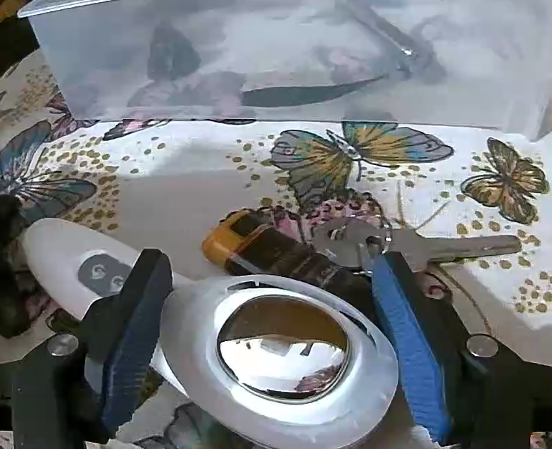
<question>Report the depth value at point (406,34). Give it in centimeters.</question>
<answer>15.5 cm or so.</answer>
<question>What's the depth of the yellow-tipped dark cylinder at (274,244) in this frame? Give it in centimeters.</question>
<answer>14.5 cm or so.</answer>
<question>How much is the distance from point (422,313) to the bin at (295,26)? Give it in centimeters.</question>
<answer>Roughly 12.5 cm.</answer>
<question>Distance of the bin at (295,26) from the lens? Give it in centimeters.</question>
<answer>Estimated at 16.2 cm.</answer>
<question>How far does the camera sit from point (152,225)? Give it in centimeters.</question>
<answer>Around 17.1 cm.</answer>
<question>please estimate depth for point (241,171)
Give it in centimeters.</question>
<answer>Point (241,171) sits about 18.5 cm away.</answer>
